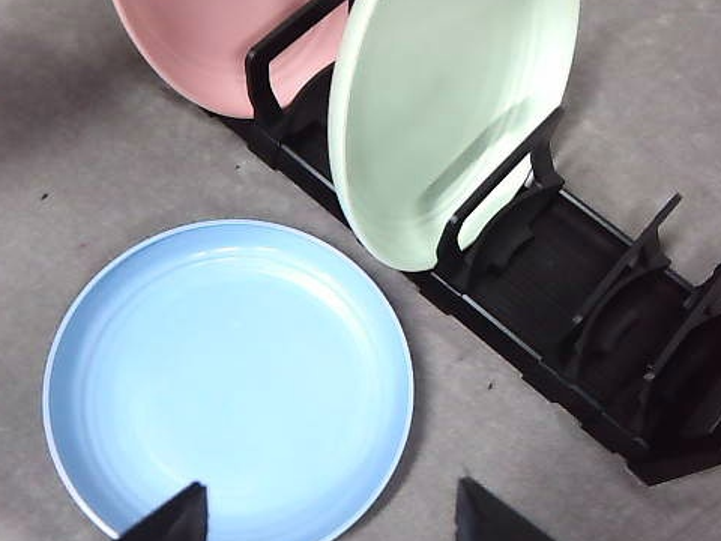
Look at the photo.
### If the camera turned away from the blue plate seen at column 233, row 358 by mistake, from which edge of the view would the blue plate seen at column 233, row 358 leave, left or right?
left

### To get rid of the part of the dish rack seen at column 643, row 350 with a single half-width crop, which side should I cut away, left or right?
right

